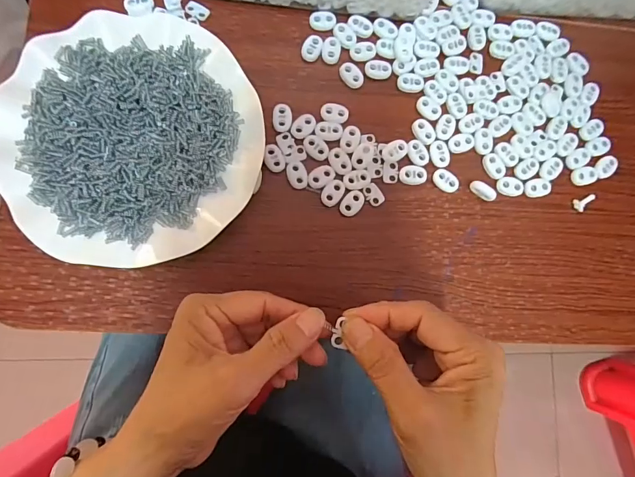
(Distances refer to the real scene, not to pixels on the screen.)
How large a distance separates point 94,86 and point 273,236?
170 mm

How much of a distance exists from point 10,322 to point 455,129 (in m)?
0.372

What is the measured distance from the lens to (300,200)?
31.2cm

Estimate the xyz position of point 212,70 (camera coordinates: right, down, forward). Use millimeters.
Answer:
(-80, -128, 300)

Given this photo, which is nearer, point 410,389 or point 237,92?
point 410,389

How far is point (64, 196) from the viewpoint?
27.7 centimetres

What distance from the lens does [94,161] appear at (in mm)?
283

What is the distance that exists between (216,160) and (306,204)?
7.6cm

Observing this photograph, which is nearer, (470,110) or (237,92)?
(237,92)

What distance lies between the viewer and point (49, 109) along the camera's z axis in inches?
10.98

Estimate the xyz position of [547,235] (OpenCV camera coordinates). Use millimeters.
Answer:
(196, -2, 335)

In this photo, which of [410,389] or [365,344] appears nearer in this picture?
[410,389]

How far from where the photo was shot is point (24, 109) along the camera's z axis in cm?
27.8

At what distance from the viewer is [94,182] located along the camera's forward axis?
28.1 centimetres

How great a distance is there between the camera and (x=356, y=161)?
0.319 metres

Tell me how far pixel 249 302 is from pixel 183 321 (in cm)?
3.8

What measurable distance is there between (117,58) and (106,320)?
0.636ft

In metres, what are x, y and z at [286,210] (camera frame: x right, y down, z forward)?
(-0.025, -0.022, 0.311)

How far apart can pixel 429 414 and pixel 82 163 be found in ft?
0.915

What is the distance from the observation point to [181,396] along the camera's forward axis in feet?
0.635

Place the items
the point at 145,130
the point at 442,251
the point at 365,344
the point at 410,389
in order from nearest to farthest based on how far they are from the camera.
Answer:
1. the point at 410,389
2. the point at 365,344
3. the point at 145,130
4. the point at 442,251

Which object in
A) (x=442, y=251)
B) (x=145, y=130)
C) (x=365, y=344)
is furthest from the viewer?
(x=442, y=251)

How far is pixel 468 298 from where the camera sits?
32.0cm
